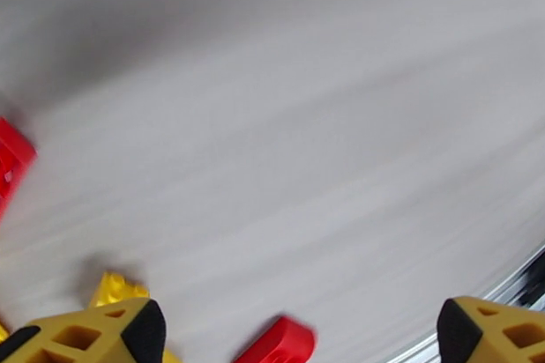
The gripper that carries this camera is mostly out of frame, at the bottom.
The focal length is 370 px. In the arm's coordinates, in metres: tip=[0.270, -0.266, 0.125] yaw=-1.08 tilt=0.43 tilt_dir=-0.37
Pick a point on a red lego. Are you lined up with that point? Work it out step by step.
Red lego: at (283, 348)
Going straight down, the gripper lands at: (221, 193)
Error right in the picture ≈ 0.030 m
Error up in the picture ≈ -0.108 m
Picture right, in the arm's axes = (cos(yaw), sin(yaw)) = (cos(-1.08), sin(-1.08)) = (0.471, -0.882)
Picture up, in the arm's axes = (-sin(yaw), cos(yaw)) = (0.882, 0.471)
Move = error right · picture right + error up · picture up = 0.030 · (0.471, -0.882) + (-0.108) · (0.882, 0.471) = (-0.081, -0.077) m
Goal = tip + move = (0.270, -0.266) + (-0.081, -0.077) = (0.189, -0.343) m
Distance to move = √((-0.081)² + (-0.077)²) = 0.112 m
Lined up (within 0.02 m)? 0.112 ≥ 0.02, so no
